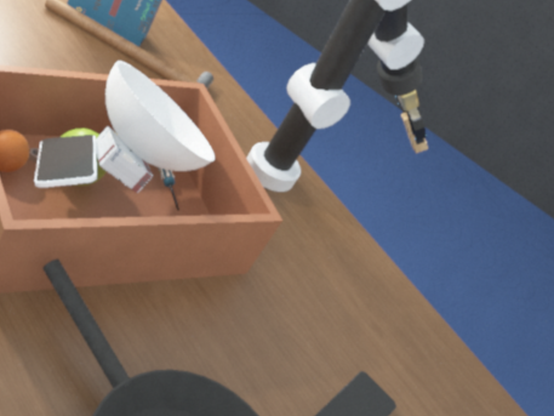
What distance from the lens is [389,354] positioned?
1.19 meters

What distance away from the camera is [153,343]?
39.00 inches

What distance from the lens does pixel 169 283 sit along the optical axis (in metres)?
1.08

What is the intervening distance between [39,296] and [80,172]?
164mm

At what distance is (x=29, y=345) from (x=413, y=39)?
2.496 ft

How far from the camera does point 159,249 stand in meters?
1.01

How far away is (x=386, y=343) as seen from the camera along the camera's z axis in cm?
120.4

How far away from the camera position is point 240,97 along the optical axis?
59.47 inches

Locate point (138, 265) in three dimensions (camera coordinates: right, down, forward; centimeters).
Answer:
(-18.4, 7.6, 101.9)

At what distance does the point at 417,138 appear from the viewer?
4.747 feet

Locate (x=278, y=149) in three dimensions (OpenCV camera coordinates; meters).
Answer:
(0.002, -0.099, 1.311)

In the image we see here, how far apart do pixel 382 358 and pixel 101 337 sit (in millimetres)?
468

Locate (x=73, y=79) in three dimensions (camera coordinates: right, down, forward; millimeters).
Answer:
(-297, -187, 1102)

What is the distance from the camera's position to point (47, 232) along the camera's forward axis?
2.898ft

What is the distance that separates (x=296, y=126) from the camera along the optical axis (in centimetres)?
127.7
